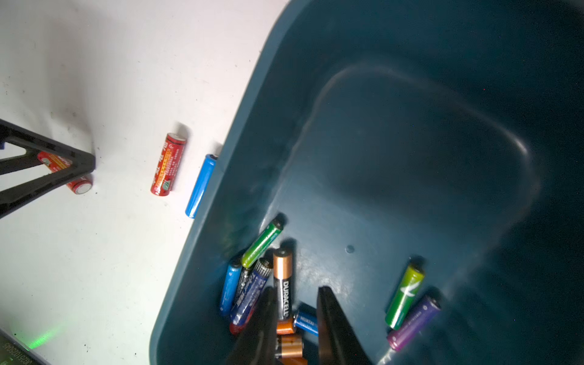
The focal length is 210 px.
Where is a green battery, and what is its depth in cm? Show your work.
Pixel: (414, 275)
Edge pixels: (390, 327), (417, 267)
Size in the image = √((417 - 390)² + (327 - 267)²) = 66 px
Actual size ≈ 4.5 cm
Distance = focal length · actual size / size in the image = 210 · 4.5 / 66 = 14.3 cm
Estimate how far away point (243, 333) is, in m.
0.069
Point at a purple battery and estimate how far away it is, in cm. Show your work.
Pixel: (426, 309)
Edge pixels: (390, 345), (435, 300)
Size in the image = √((435 - 390)² + (345 - 300)²) = 64 px
Actual size ≈ 4.5 cm
Distance = focal length · actual size / size in the image = 210 · 4.5 / 64 = 14.8 cm
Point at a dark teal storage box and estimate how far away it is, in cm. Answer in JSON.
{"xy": [406, 136], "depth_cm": 12.7}
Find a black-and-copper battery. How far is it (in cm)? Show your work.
Pixel: (283, 254)
Edge pixels: (282, 247), (284, 320)
Size in the image = √((284 - 282)² + (320 - 247)²) = 73 px
Actual size ≈ 5.1 cm
Distance = focal length · actual size / size in the image = 210 · 5.1 / 73 = 14.7 cm
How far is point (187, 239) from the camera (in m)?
0.102
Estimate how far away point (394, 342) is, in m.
0.145
